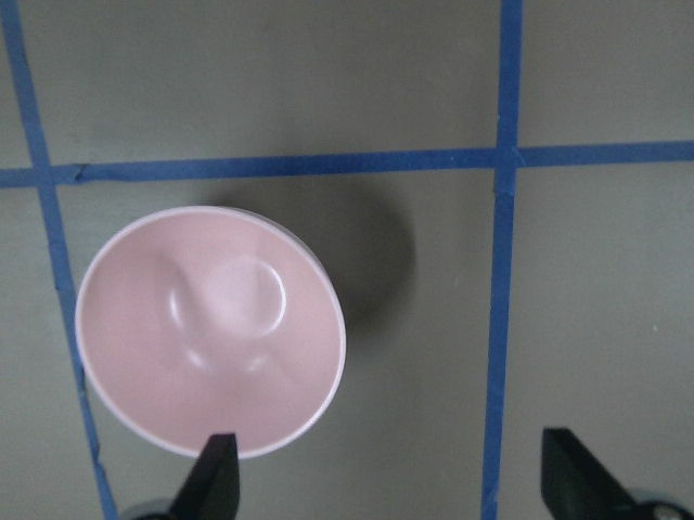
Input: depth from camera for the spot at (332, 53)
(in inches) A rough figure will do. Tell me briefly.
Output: The estimated depth of the spot at (332, 53) from the camera is 9 in.
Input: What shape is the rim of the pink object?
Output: The rim of the pink object is round.
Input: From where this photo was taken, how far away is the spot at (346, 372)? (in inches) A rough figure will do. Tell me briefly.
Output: From the lens, the spot at (346, 372) is about 11 in away.
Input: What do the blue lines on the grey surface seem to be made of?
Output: Blue adhesive tape
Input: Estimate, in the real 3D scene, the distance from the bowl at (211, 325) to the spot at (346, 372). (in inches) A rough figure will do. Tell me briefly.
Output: The Euclidean distance from the bowl at (211, 325) to the spot at (346, 372) measures 3 in.
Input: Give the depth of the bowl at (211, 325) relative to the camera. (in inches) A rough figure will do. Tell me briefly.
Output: The bowl at (211, 325) appears at a camera distance of 11 in.
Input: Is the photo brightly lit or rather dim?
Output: The photo is rather dim, with muted lighting.
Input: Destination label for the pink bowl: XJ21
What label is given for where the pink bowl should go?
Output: The pink bowl should go to XJ21.
